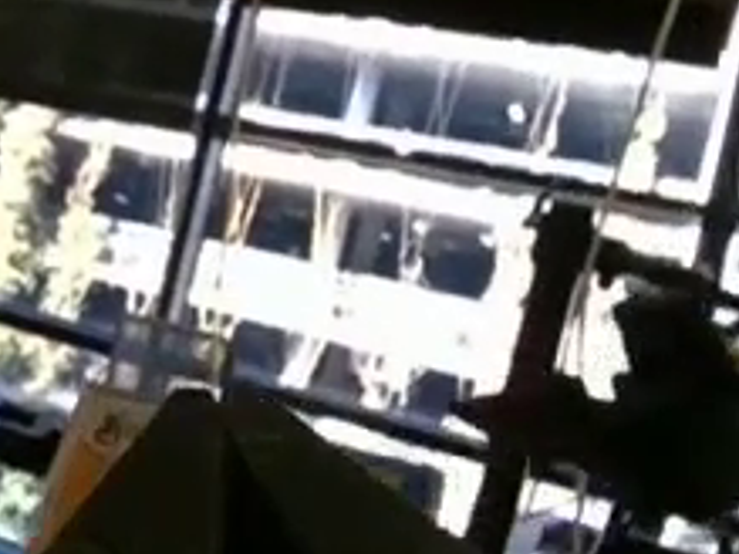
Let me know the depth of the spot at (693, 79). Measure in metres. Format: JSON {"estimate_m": 3.444}
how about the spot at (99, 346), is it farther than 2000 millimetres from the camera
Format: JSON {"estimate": true}
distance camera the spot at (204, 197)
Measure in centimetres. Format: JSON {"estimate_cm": 367.4}
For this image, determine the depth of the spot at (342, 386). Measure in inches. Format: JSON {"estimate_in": 142.8}
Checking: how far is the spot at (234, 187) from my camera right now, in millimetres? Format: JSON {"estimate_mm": 3678}
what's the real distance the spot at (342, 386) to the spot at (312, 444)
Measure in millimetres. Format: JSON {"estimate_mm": 3552}
